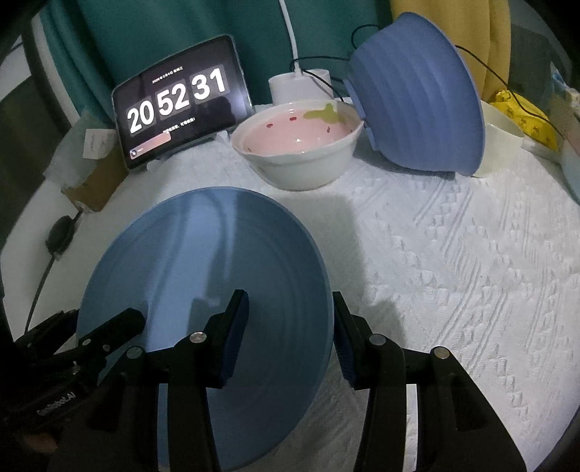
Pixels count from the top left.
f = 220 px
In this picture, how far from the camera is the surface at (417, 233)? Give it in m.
The camera is 0.150 metres from the surface at (417, 233).
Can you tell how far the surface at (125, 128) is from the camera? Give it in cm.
I'd say 28.6 centimetres.
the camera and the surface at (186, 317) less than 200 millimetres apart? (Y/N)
Y
